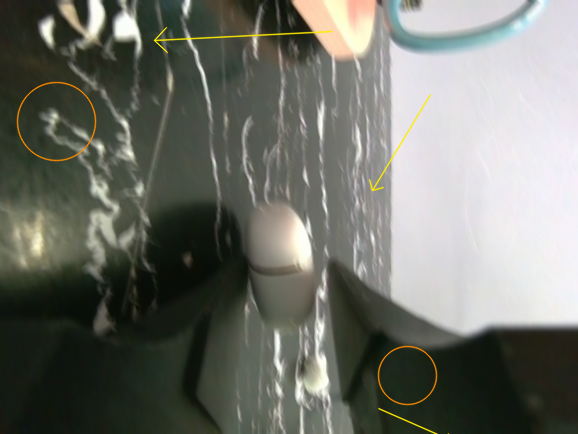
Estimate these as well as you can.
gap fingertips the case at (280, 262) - 1.3 inches.
